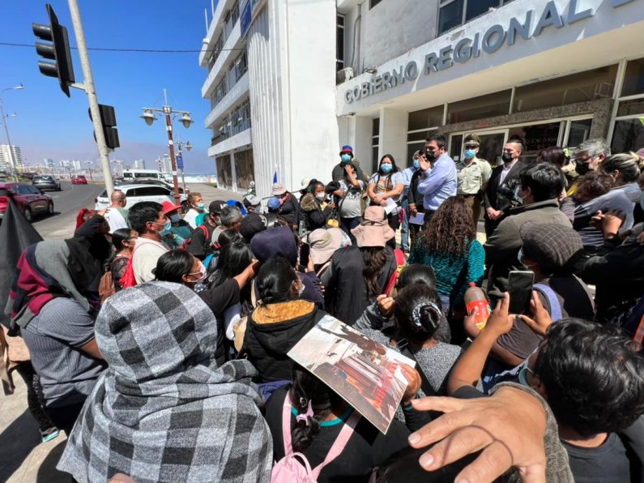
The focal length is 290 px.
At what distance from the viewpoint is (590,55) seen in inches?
189

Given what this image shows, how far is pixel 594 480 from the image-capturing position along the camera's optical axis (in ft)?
2.67

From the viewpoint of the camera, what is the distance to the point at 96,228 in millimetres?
3096

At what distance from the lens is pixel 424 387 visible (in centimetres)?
143

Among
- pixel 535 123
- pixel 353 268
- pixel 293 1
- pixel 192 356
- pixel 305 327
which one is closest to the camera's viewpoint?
pixel 192 356

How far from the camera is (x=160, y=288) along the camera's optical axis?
1230 millimetres

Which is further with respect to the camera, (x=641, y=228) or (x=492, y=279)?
(x=492, y=279)

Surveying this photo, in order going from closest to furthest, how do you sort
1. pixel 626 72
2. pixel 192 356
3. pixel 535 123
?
pixel 192 356, pixel 626 72, pixel 535 123

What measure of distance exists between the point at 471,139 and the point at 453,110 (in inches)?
161

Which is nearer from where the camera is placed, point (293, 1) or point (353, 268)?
point (353, 268)

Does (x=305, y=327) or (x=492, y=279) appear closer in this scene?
(x=305, y=327)

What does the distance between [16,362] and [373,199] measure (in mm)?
4205

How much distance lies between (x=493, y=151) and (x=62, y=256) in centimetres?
860

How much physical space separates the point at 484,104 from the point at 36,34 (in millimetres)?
9384

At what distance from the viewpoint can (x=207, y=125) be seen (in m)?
32.5

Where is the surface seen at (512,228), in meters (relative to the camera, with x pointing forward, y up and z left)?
(2.18, 0.10, -1.50)

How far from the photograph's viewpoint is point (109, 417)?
3.78 feet

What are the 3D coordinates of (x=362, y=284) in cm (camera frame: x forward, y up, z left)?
(239, -36, -35)

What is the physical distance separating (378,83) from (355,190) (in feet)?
17.1

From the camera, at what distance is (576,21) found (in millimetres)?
4146

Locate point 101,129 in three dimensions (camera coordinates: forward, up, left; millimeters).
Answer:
(5889, 2193, 4285)

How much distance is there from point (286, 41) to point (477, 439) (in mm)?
12874

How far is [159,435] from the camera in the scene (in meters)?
1.08
